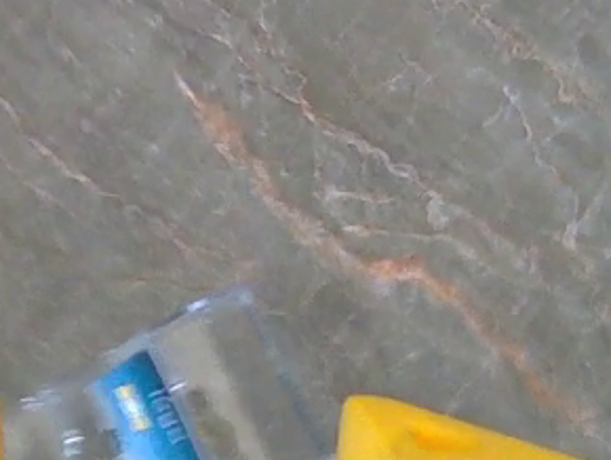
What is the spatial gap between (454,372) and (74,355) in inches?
4.87

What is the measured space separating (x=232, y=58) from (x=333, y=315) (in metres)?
0.096

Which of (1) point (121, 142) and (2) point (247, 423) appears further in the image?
(1) point (121, 142)

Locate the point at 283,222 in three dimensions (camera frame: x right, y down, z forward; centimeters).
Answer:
(-0.8, -0.3, 28.5)

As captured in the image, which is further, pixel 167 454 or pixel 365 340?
pixel 365 340

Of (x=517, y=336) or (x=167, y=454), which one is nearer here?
(x=167, y=454)

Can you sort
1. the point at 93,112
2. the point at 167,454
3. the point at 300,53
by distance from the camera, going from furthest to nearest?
the point at 300,53 → the point at 93,112 → the point at 167,454

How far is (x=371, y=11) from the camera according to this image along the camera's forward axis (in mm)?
309

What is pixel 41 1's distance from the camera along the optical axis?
0.281 m

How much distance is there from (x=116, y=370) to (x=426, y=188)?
145 mm

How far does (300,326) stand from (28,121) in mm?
115

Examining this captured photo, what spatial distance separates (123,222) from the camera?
27.2 cm

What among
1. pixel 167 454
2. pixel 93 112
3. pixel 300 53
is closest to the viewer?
pixel 167 454

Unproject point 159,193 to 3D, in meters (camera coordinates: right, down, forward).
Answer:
(-0.050, -0.012, 0.277)

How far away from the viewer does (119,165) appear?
276 mm

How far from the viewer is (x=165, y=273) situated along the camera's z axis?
0.272 metres

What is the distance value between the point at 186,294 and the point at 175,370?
0.085 meters

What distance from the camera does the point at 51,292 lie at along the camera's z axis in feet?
0.862

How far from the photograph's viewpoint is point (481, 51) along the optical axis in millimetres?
315

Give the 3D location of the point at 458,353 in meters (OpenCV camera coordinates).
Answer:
(0.049, 0.040, 0.290)

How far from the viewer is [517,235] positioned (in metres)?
0.303

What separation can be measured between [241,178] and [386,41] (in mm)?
77

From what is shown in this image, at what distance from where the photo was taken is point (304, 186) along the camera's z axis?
11.39 inches
